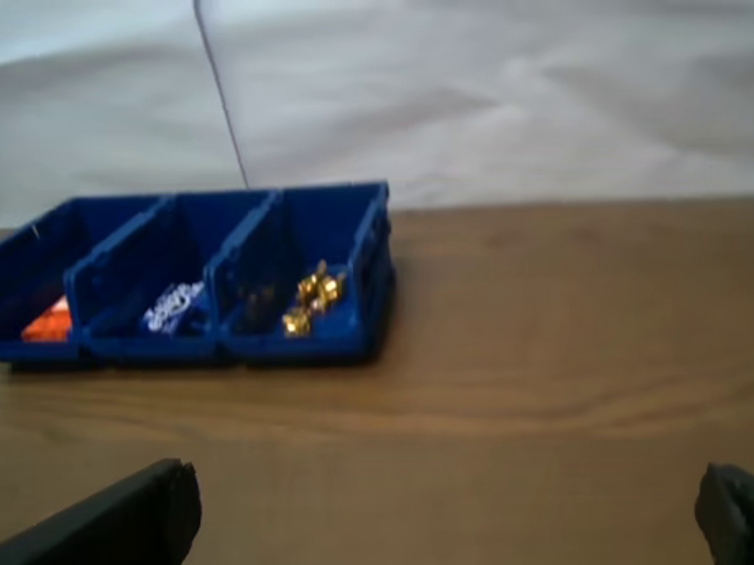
Question: Depth reading at the tray @ (309, 349) in inches? Leave out the unit.
Answer: 14.2

Question: For alignment with the orange candies @ (45, 322), would you move the gripper left or right?
Answer: left

Question: Which way is the gold candies @ (308, 303) from the gripper, left or right?
Answer: left

